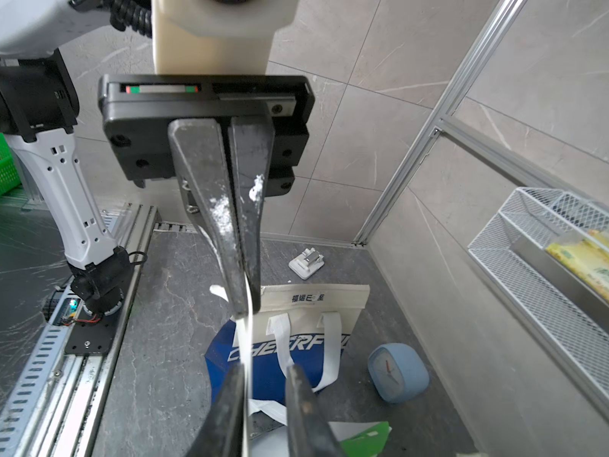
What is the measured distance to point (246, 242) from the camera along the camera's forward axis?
0.102 meters

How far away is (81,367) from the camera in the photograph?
1.269ft

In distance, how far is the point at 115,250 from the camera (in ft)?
1.323

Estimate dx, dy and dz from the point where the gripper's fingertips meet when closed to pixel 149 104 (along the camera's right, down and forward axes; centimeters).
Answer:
(-5.2, -9.9, 0.4)

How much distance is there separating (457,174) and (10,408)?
979mm

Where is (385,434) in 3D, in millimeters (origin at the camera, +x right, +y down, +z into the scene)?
(71, 173, 243)

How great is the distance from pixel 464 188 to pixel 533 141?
14.7 centimetres

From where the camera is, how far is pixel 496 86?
0.648 m

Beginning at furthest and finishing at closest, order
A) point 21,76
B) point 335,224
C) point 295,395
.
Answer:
1. point 335,224
2. point 21,76
3. point 295,395

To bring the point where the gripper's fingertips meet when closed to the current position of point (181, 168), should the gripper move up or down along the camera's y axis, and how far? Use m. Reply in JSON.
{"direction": "up", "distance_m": 0.075}

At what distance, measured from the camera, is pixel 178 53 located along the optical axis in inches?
4.23

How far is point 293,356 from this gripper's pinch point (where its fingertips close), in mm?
320

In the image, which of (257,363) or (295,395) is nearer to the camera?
(295,395)

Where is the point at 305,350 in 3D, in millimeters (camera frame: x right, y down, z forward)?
(-2, 176, 397)

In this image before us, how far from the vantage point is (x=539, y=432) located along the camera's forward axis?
0.512m

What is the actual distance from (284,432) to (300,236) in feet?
2.073

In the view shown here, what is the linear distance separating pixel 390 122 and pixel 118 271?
737mm

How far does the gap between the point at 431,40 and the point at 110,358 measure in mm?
921

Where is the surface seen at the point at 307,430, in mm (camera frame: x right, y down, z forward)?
(0, 46, 63)

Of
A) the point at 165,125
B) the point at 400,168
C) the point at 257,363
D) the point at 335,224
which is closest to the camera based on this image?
the point at 165,125

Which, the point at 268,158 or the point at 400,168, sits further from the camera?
the point at 400,168

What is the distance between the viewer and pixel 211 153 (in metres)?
0.102

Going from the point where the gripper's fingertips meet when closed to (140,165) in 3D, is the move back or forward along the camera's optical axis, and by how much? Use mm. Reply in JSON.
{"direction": "forward", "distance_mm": 26}

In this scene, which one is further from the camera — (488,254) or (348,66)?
(348,66)

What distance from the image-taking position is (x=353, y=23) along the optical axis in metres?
0.575

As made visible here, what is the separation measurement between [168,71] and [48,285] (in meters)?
0.592

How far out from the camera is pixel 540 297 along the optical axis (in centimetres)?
47.4
